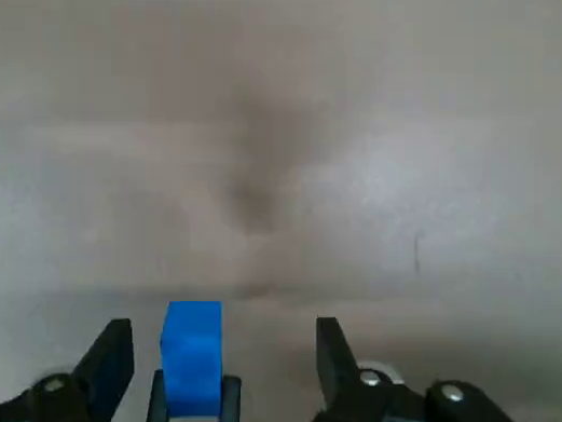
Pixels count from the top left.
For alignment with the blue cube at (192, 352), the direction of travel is left.
